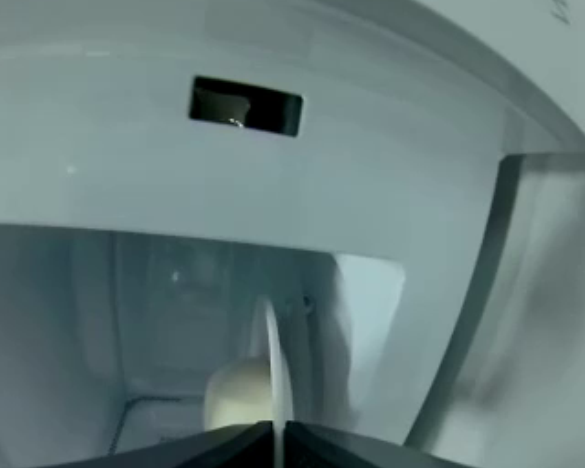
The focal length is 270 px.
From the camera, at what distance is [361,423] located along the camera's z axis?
8.7 centimetres

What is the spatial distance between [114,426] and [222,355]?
0.170 meters

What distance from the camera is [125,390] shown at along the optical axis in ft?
0.980

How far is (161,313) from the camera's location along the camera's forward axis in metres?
0.321

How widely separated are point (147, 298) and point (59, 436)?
0.603ft

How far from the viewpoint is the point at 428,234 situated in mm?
80

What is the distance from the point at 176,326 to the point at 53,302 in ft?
0.511

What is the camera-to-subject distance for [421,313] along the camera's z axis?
8.4 cm

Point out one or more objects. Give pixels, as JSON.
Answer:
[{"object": "plate", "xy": [276, 377]}]

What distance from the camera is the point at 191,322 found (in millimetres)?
332

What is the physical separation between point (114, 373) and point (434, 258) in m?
0.384

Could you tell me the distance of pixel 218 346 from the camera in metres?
0.343

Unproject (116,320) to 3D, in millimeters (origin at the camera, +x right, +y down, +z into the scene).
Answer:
(-221, 101, 297)

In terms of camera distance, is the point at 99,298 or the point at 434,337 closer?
the point at 434,337

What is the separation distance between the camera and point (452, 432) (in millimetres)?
94

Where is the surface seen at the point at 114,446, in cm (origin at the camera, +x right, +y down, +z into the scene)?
(-21.1, 23.7, 22.5)

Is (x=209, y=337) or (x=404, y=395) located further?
(x=209, y=337)
